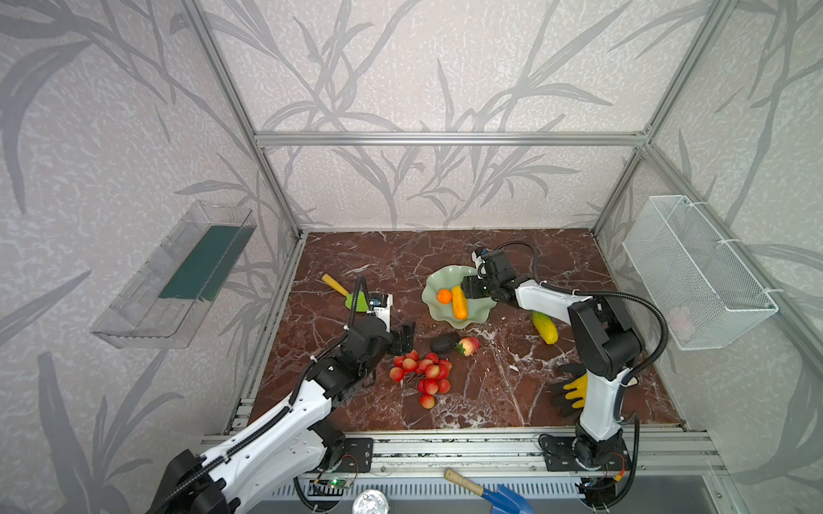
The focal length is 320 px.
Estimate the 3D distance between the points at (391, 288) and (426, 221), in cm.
32.8
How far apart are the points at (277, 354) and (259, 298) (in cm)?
21.9
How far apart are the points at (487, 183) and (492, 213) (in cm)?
14.3
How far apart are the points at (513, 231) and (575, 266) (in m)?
0.26
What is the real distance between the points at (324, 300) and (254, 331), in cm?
23.3
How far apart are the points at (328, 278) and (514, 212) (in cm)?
72.8
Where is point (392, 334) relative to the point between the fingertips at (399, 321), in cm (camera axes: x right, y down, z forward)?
-0.3, 0.7, -10.9
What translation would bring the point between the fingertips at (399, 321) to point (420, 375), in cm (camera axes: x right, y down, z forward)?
5.4, 14.7, 2.5
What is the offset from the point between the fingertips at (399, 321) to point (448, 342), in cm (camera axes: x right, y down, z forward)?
13.0, 7.6, 8.5
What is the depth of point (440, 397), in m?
0.84
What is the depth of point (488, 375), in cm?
88.4
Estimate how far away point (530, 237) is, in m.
1.23
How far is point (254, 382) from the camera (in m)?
0.89
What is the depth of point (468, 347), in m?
0.89
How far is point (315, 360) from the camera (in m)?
0.60
